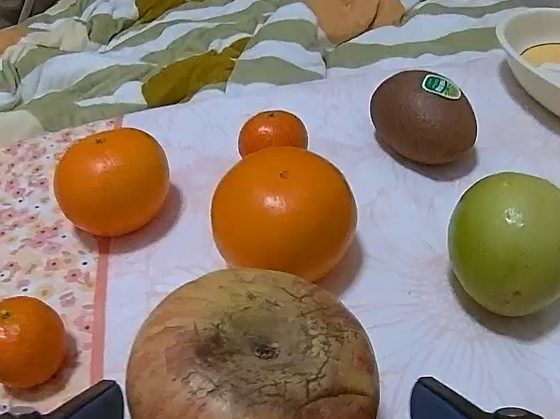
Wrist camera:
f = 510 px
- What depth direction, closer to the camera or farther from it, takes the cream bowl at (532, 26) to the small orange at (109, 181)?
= closer
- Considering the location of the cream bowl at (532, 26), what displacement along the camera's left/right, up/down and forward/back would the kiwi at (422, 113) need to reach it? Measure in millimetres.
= right: 135, up: 118, forward: 97
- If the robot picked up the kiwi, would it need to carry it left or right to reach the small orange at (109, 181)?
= left
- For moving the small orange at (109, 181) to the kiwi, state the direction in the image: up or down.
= up
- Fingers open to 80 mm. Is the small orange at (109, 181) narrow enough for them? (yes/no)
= yes
